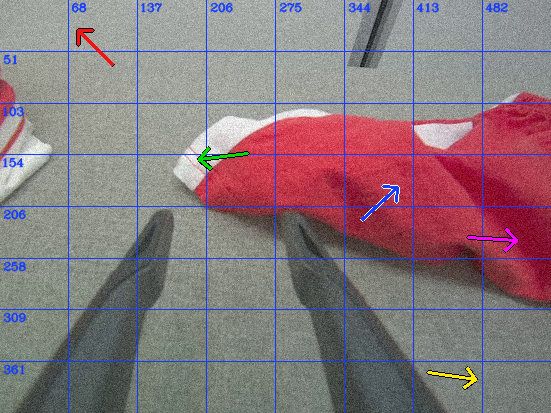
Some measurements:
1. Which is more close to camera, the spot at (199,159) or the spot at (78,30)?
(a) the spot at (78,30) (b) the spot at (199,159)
b
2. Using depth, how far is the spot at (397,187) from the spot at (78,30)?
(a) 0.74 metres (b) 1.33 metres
a
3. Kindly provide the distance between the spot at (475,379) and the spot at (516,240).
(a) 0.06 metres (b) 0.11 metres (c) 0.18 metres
a
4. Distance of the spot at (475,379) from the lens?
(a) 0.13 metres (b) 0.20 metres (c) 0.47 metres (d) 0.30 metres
a
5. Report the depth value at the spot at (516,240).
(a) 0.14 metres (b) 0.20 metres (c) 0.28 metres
a
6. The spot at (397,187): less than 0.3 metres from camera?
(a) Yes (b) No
a
